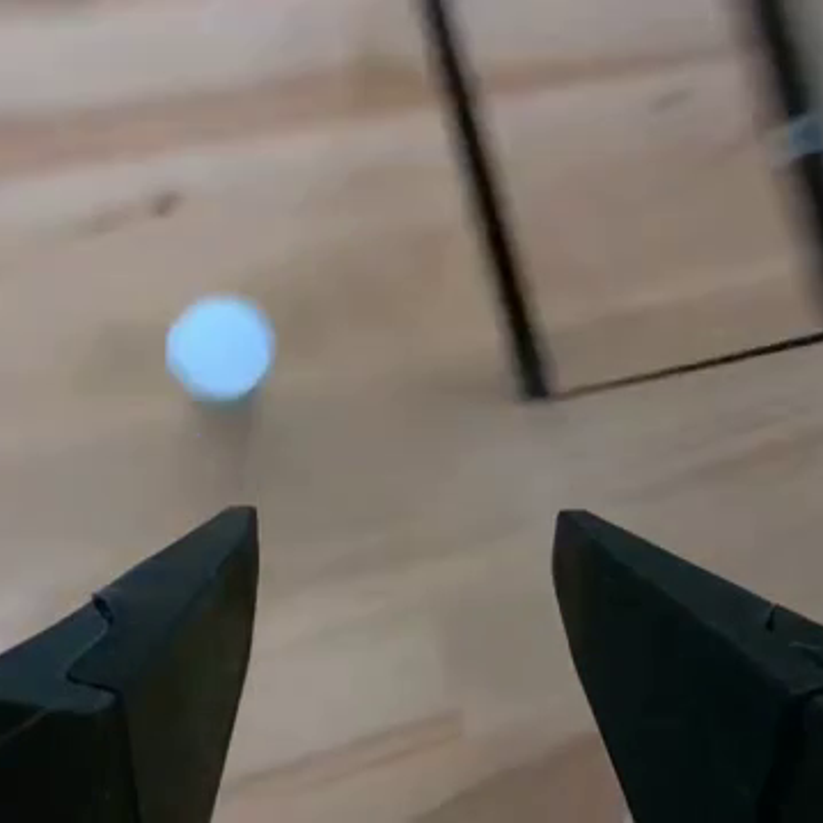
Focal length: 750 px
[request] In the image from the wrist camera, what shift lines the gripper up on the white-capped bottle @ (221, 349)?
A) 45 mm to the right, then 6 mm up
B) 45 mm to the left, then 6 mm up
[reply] B)
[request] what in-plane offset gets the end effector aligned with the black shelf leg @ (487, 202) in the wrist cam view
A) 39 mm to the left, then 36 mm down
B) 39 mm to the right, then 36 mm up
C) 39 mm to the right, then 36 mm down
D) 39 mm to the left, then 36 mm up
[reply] B)
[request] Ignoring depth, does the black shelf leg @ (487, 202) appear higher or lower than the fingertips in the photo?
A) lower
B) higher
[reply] B)
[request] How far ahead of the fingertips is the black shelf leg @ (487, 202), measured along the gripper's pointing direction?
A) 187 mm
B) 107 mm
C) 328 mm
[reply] A)
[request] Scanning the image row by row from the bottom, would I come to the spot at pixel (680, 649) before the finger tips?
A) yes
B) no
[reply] A)
